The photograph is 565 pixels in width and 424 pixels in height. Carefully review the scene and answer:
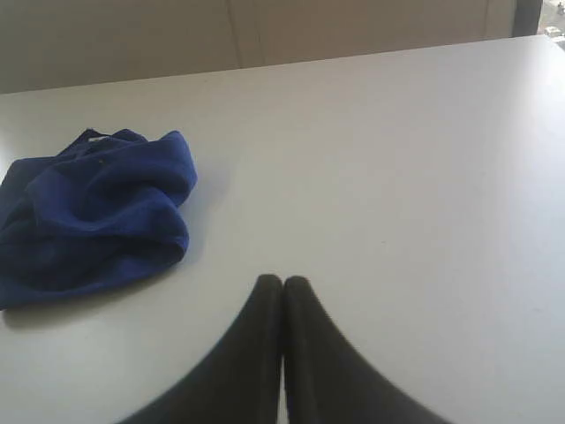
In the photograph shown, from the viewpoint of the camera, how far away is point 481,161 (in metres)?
0.409

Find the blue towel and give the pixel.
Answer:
(93, 216)

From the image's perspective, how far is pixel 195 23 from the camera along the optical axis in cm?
93.5

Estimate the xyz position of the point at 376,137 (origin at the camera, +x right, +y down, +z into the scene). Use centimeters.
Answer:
(10.3, -6.1, 47.3)

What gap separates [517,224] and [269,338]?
309 mm

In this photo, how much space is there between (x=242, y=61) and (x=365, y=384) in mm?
977

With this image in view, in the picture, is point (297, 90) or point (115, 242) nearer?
point (115, 242)

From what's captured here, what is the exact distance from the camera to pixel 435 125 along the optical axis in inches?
18.69

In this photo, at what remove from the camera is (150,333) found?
30.7 cm

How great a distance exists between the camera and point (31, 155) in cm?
57.6

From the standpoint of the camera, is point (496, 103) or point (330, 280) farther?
point (496, 103)

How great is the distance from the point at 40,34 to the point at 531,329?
1.030m

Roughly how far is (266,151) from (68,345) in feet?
0.883

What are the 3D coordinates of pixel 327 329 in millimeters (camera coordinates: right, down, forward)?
(9, 28, 89)

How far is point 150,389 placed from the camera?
0.272m

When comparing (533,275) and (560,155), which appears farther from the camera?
(560,155)

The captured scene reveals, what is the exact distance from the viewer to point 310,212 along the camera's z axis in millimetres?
385

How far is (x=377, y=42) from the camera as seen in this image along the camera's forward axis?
0.969m
